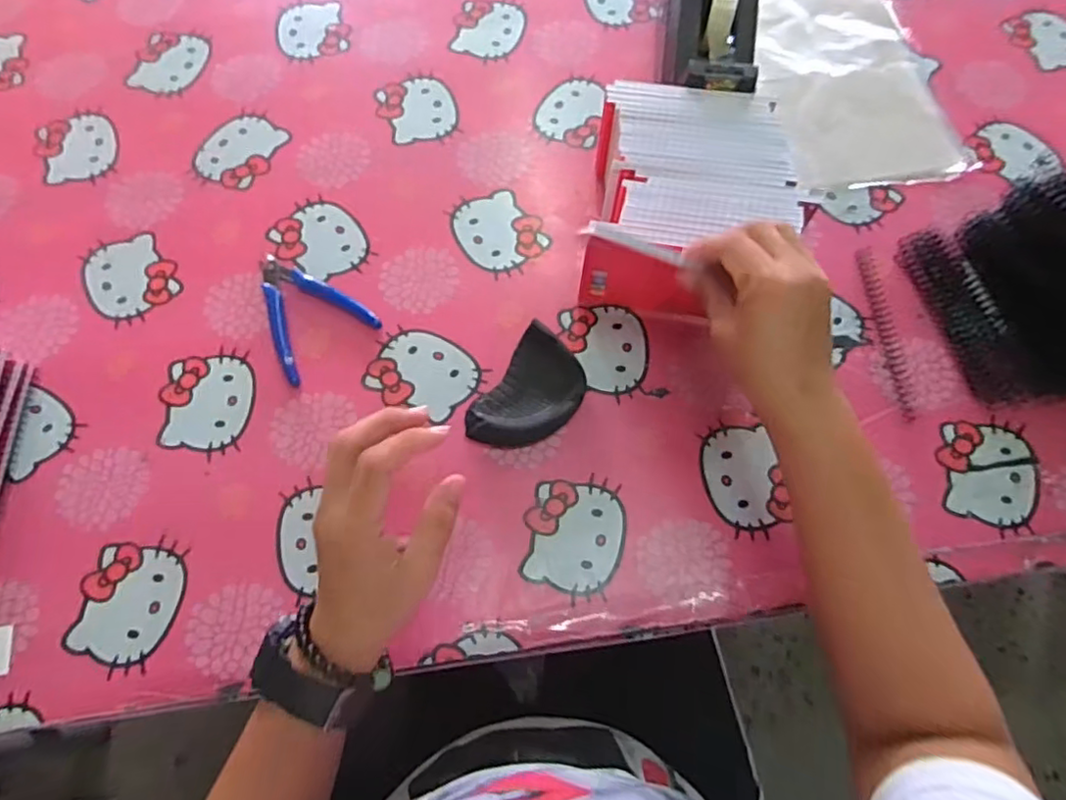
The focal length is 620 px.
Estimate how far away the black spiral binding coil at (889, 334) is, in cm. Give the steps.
Edge pixels: (861, 249), (910, 421)
True span ≈ 14.7 cm
Apparent span = √((910 − 861)² + (421 − 249)²) = 179 px
Depth = focal length × true span ÷ apparent span = 620 × 14.7 ÷ 179 = 50.9 cm
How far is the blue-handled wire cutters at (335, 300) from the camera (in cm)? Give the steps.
Edge pixels: (268, 255), (297, 388)
True span ≈ 11.2 cm
Apparent span = √((297 − 268)² + (388 − 255)²) = 136 px
Depth = focal length × true span ÷ apparent span = 620 × 11.2 ÷ 136 = 51.1 cm
